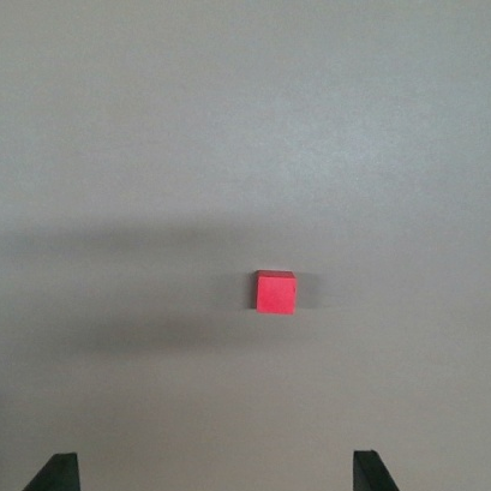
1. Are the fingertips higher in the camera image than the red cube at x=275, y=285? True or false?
False
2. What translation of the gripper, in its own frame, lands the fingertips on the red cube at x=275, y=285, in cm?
right 3.9, up 3.3 and forward 27.6
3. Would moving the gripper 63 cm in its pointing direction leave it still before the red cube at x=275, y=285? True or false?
False
